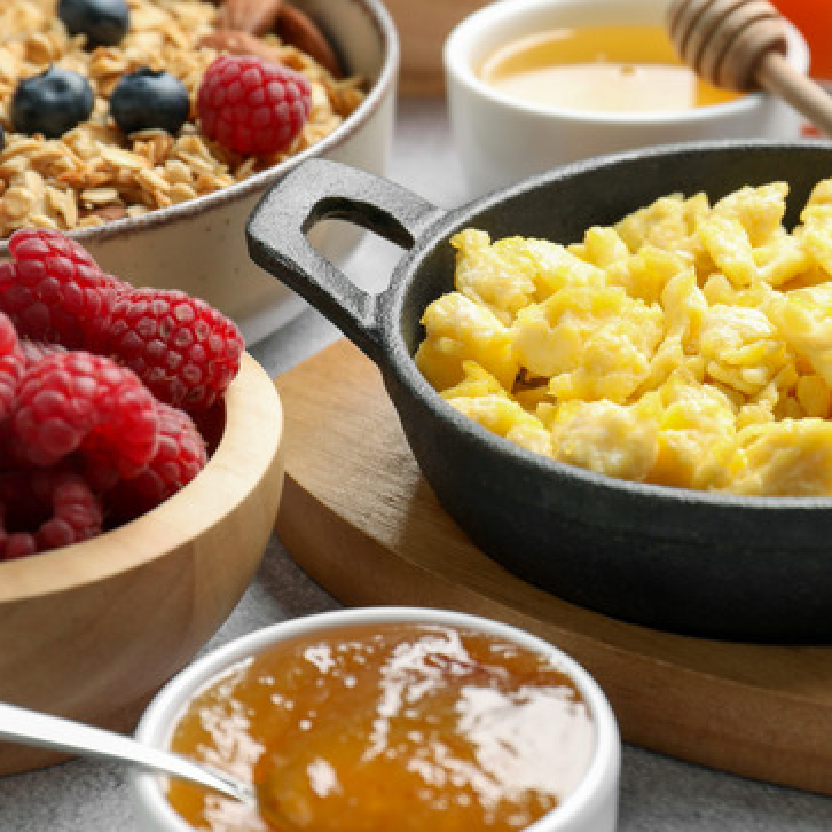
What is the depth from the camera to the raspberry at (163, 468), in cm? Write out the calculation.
Edge pixels: (184, 412), (117, 526)
Actual size parallel to the image plane ≈ 2.4 cm
Size in the image = √((184 − 117)² + (526 − 412)²) = 132 px
Focal length ≈ 3760 px
Depth = focal length × actual size ÷ size in the image = 3760 × 2.4 ÷ 132 = 68.4 cm
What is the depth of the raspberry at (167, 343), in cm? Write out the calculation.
Edge pixels: (110, 305), (235, 379)
Actual size parallel to the image plane ≈ 2.6 cm
Size in the image = √((235 − 110)² + (379 − 305)²) = 145 px
Depth = focal length × actual size ÷ size in the image = 3760 × 2.6 ÷ 145 = 67.4 cm
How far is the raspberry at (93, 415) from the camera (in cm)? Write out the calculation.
Edge pixels: (8, 422), (159, 422)
Actual size parallel to the image plane ≈ 2.7 cm
Size in the image = 159 − 8 = 151 px
Depth = focal length × actual size ÷ size in the image = 3760 × 2.7 ÷ 151 = 67.2 cm
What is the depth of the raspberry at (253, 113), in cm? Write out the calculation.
Edge pixels: (194, 104), (312, 104)
Actual size parallel to the image plane ≈ 2.5 cm
Size in the image = 312 − 194 = 118 px
Depth = focal length × actual size ÷ size in the image = 3760 × 2.5 ÷ 118 = 79.7 cm
